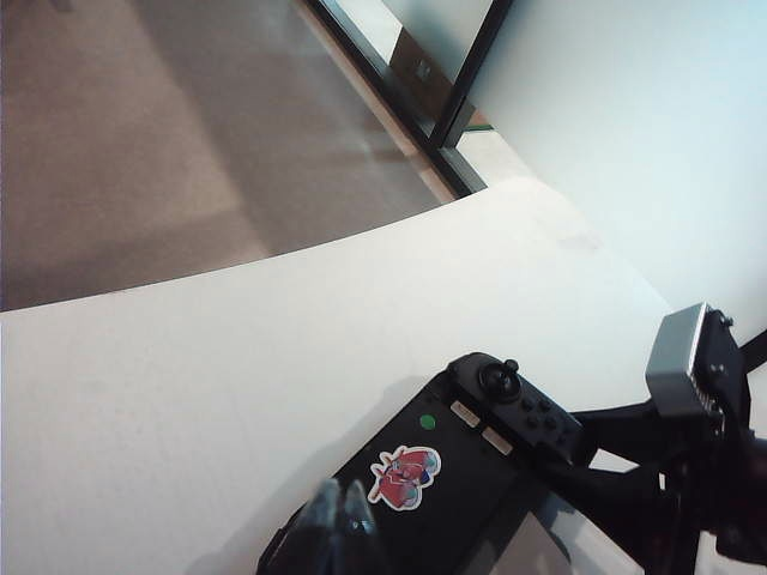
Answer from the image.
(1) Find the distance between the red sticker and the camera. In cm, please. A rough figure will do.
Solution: 32 cm
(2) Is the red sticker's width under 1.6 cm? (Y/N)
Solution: N
